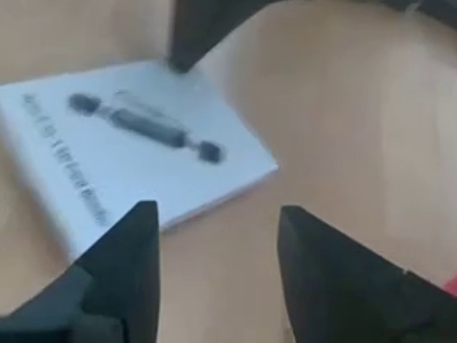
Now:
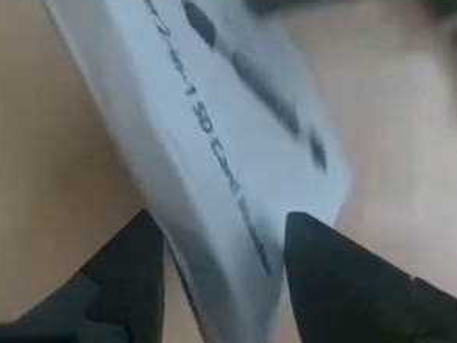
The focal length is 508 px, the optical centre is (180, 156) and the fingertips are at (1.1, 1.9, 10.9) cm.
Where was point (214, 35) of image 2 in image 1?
[97, 105]
